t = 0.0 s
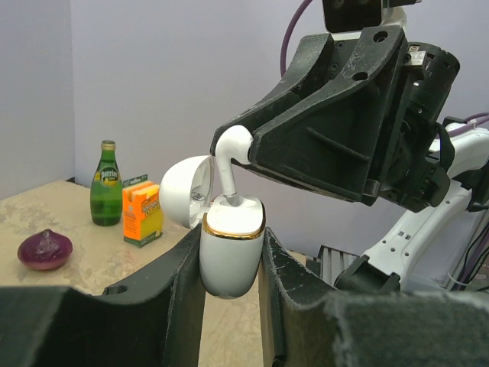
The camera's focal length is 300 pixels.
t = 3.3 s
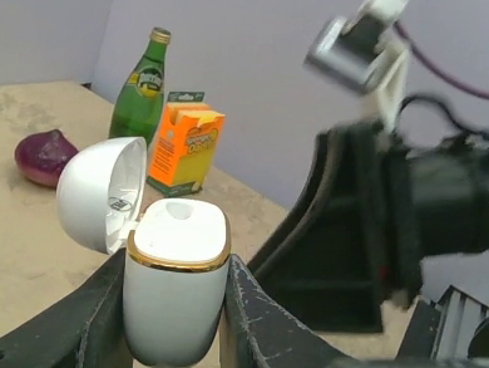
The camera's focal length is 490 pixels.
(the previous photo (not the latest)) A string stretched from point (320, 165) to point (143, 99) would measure 69.8 cm.
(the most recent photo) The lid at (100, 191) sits 11.8 cm from the camera.
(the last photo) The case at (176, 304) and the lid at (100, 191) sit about 3.4 cm from each other.
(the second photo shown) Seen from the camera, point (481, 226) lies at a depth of 25.2 cm.
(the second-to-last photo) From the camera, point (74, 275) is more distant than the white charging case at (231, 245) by 39.5 cm.
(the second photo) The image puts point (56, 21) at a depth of 80.5 cm.
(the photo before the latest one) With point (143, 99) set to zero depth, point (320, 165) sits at -59.5 cm.
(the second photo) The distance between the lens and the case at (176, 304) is 10.6 cm.
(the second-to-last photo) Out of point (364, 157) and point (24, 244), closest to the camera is point (364, 157).
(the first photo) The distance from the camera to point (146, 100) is 74.1 cm.
